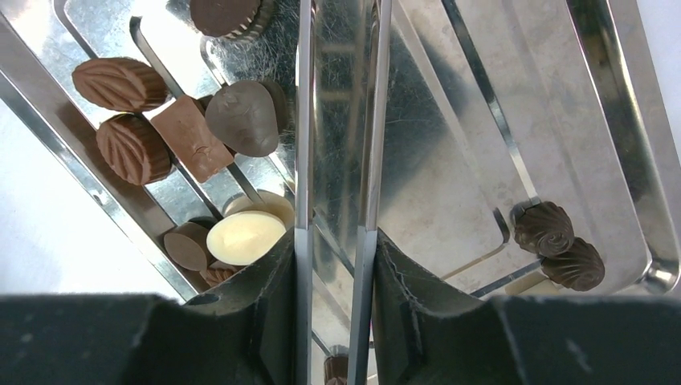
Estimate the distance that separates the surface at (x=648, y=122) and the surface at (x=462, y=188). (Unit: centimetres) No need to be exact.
My estimate is 9 centimetres.

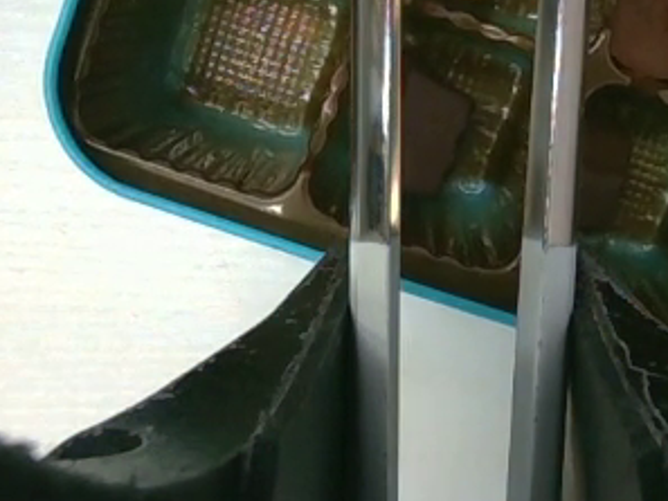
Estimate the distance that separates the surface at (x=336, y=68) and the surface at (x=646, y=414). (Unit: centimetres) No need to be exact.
My estimate is 15 centimetres.

